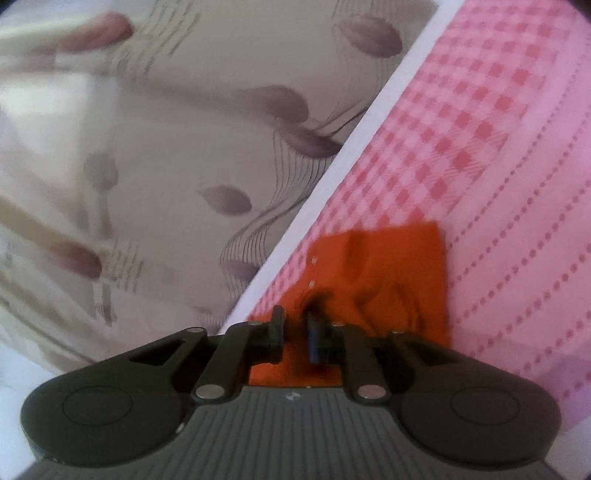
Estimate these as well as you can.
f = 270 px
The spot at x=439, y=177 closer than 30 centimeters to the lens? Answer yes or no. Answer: Yes.
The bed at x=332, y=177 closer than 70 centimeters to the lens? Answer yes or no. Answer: Yes.
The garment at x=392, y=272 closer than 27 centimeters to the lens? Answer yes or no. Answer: Yes.
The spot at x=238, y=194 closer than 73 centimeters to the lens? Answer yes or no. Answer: Yes.
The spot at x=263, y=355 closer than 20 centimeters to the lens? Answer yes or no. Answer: Yes.
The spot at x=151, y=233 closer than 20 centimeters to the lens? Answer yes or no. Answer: No.
